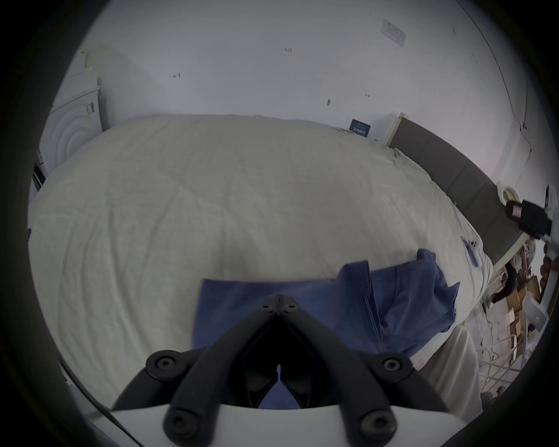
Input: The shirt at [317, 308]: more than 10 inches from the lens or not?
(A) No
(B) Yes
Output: (A)
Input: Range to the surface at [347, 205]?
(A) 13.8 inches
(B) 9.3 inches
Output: (A)
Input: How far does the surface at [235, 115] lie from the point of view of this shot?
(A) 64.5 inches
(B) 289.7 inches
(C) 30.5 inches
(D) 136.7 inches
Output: (C)
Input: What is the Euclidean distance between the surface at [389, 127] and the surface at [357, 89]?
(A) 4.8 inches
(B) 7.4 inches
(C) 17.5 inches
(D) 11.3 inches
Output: (C)
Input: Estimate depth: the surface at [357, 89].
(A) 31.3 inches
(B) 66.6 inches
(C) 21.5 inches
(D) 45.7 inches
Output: (A)
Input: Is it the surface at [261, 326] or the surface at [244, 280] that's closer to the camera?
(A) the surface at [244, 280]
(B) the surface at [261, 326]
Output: (B)
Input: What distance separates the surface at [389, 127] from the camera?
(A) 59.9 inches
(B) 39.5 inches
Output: (B)
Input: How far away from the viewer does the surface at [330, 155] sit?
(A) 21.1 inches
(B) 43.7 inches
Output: (A)
